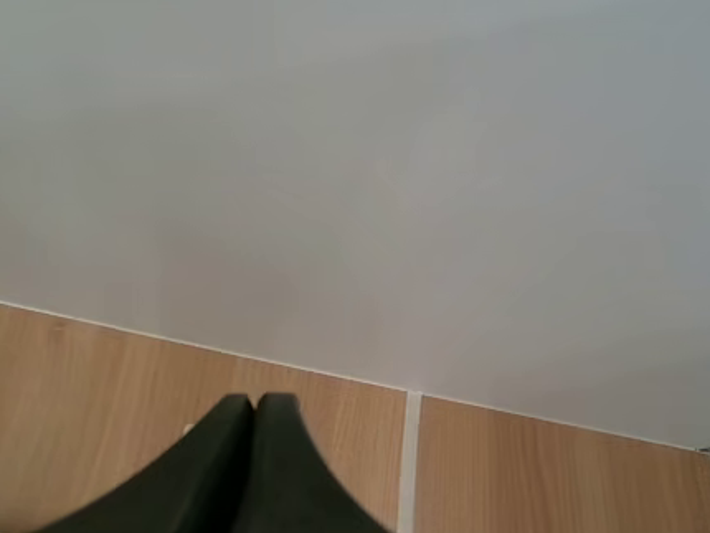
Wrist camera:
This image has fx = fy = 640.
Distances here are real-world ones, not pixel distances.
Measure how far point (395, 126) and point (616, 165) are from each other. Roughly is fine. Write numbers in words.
eighty-two millimetres
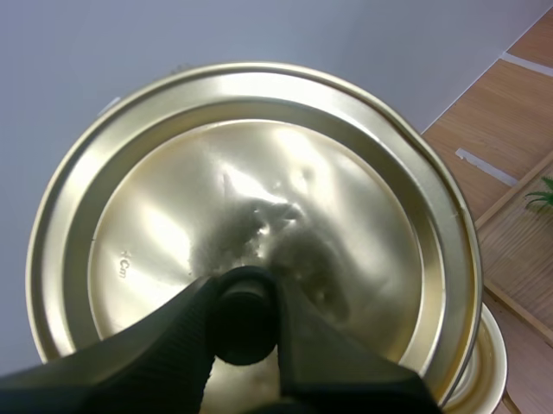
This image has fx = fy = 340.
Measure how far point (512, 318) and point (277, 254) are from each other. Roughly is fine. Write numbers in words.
three hundred fifty-nine millimetres
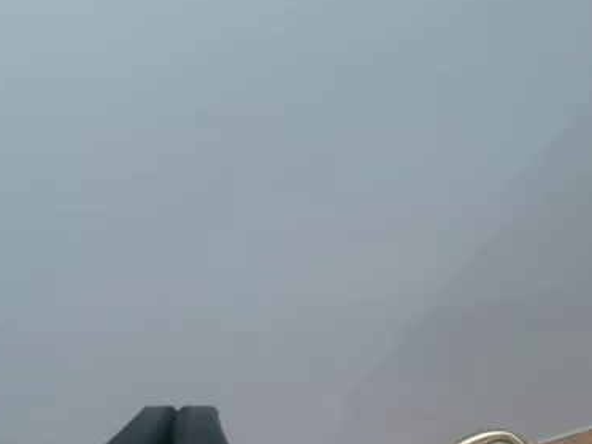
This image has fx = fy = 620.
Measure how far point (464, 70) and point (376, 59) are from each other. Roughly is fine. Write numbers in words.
fifty-four millimetres
